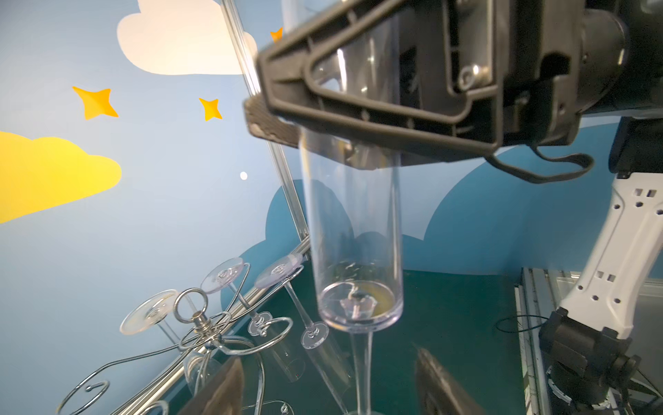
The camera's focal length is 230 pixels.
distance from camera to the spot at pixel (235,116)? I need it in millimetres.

729 millimetres

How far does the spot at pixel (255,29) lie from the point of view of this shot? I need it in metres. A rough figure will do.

0.70 metres

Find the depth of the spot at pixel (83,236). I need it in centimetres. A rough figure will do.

46 centimetres

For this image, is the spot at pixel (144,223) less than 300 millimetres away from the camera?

no

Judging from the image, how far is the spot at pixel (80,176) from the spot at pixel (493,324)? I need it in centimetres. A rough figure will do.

91 centimetres

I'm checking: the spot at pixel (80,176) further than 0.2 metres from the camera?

yes

